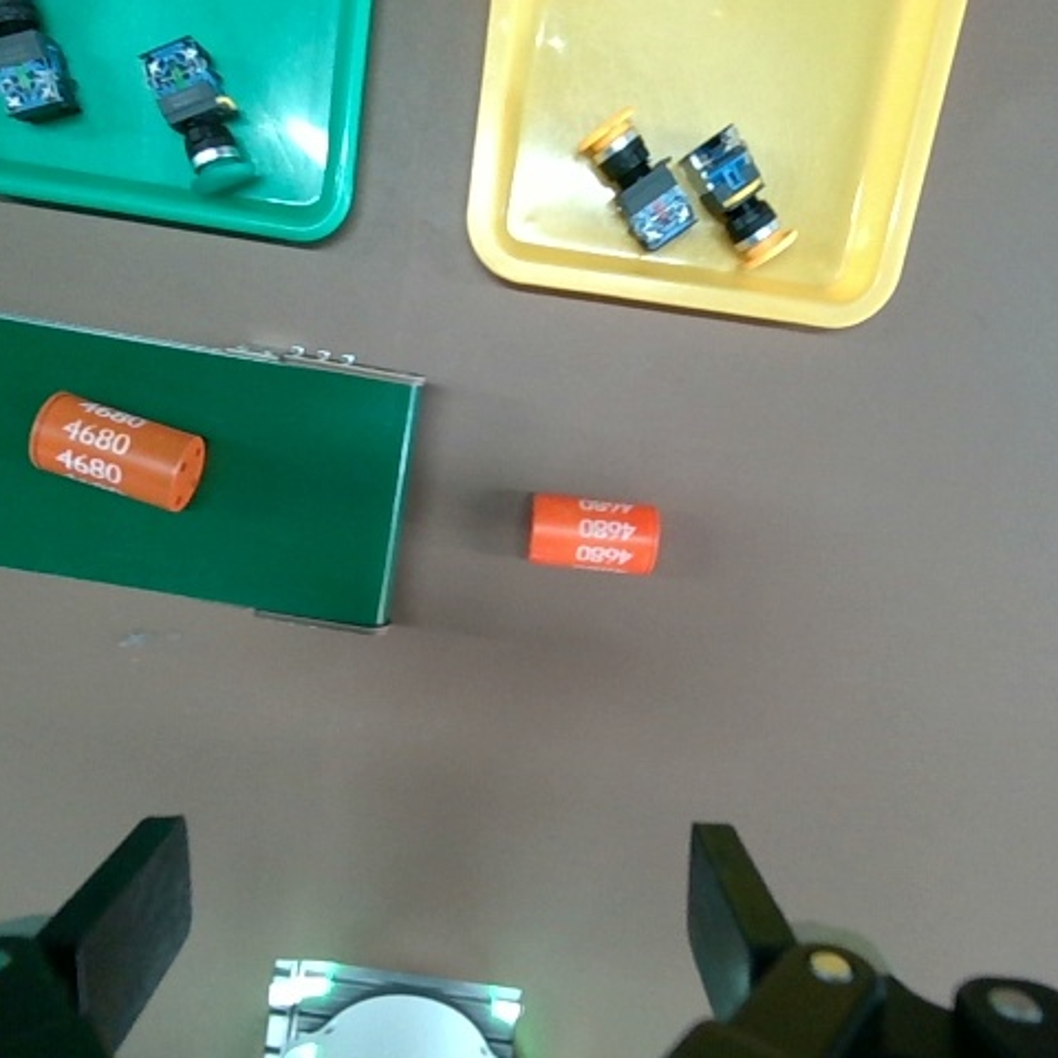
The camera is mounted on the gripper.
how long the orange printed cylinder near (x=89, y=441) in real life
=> ~9.6 cm
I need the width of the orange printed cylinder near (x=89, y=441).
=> ~4.5 cm
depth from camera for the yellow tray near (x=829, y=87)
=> ~51.2 cm
